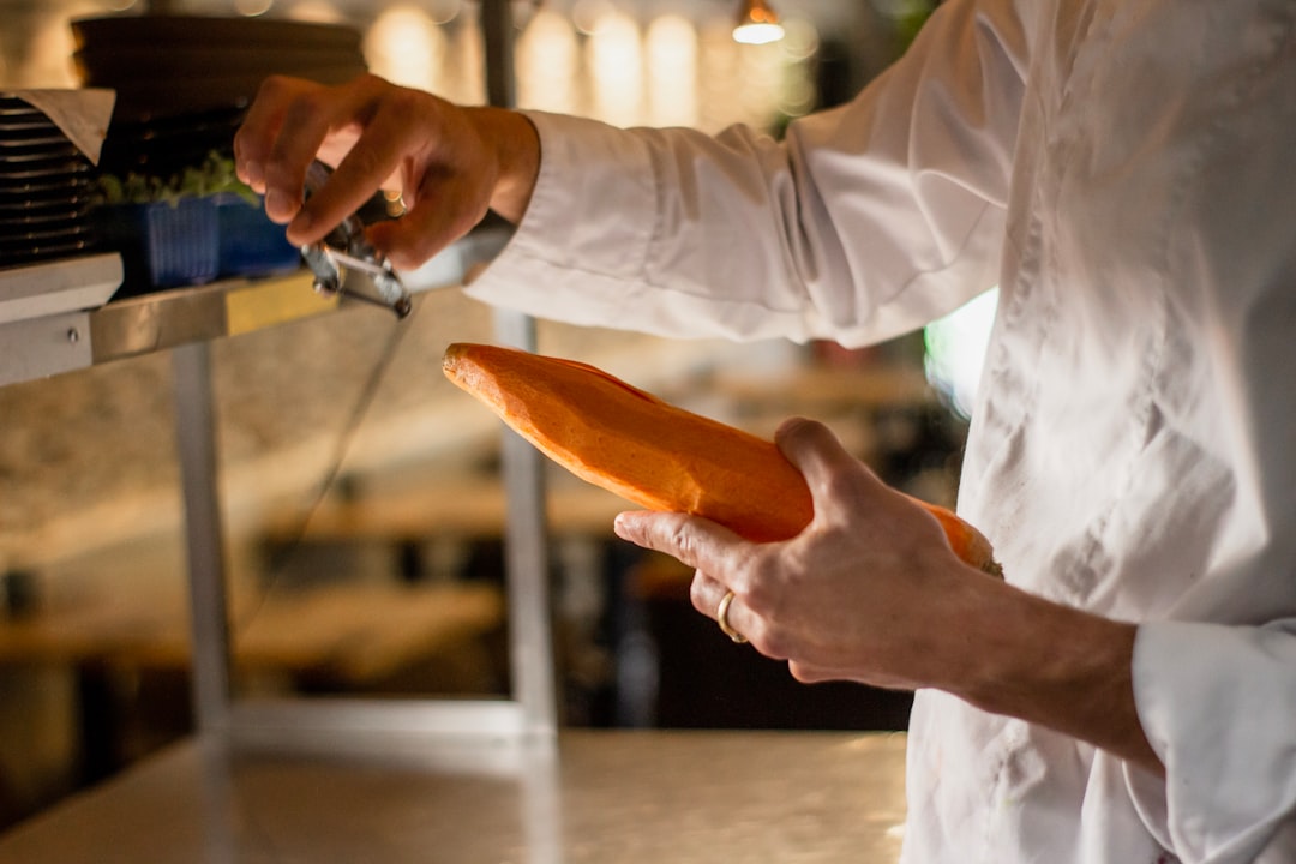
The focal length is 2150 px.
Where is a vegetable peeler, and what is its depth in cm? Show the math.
Pixel: (352, 258)
Edge pixels: (306, 169), (402, 318)
Apparent size = sqrt((402 - 306)**2 + (318 - 169)**2) = 177 px
Real size ~ 8.8 cm
Distance from the camera = focal length * real size / apparent size = 2150 * 8.8 / 177 = 106.9 cm
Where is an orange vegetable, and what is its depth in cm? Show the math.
Pixel: (658, 449)
Edge pixels: (443, 367), (995, 573)
Apparent size = sqrt((995 - 443)**2 + (573 - 367)**2) = 589 px
Real size ~ 26.3 cm
Distance from the camera = focal length * real size / apparent size = 2150 * 26.3 / 589 = 96.0 cm
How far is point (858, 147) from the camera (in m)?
1.242
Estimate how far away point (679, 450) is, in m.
0.953
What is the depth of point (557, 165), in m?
1.182
